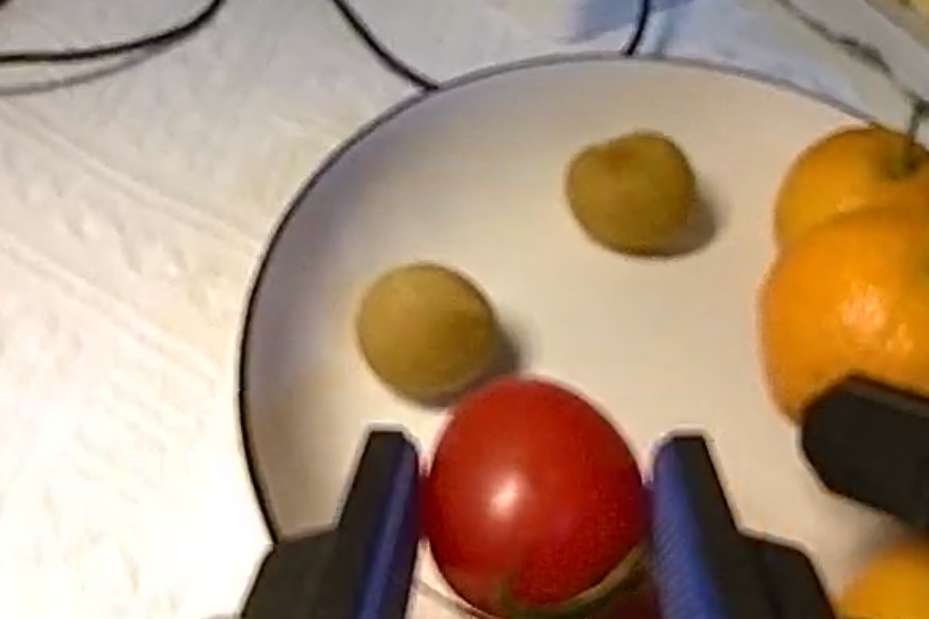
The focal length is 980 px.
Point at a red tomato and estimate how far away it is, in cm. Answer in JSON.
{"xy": [532, 498], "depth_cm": 11.0}
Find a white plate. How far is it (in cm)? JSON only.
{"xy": [460, 174], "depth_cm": 20.4}
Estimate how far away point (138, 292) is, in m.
0.190
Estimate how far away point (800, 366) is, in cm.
14.1
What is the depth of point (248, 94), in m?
0.241
